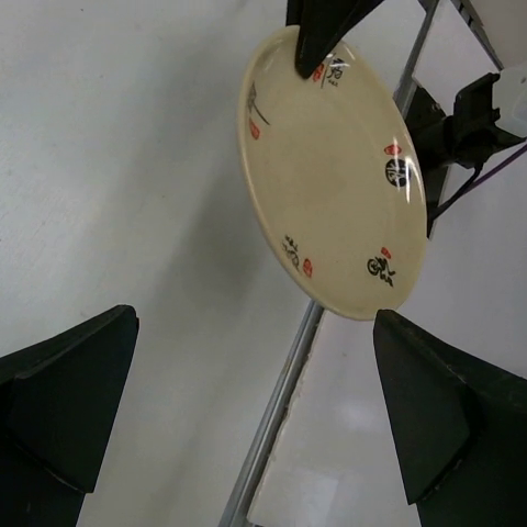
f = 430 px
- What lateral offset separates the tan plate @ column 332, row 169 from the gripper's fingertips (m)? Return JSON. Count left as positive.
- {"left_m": -0.040}
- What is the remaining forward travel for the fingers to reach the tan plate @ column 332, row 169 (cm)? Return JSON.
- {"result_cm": 11.1}
